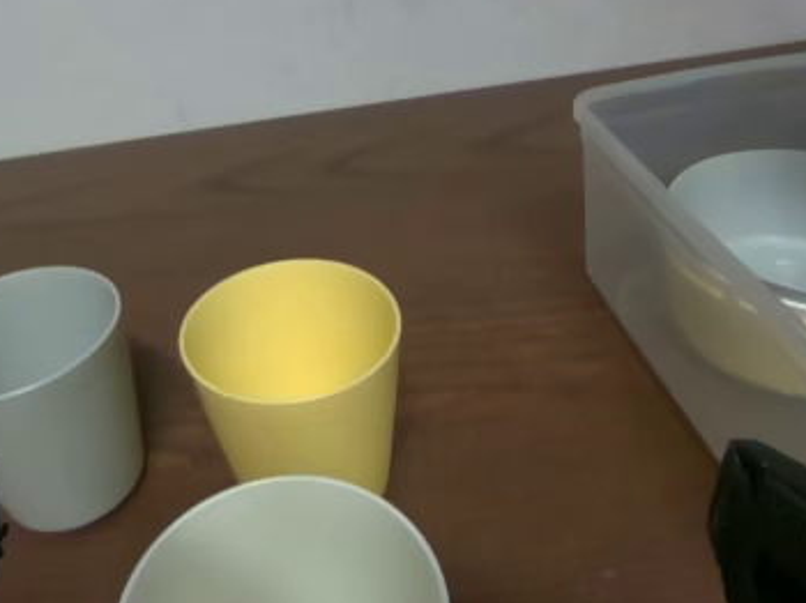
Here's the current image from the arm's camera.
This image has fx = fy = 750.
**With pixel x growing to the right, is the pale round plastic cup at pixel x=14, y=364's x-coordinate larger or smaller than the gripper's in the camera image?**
smaller

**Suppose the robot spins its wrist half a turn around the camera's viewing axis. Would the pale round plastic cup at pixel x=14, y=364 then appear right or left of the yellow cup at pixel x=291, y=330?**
right

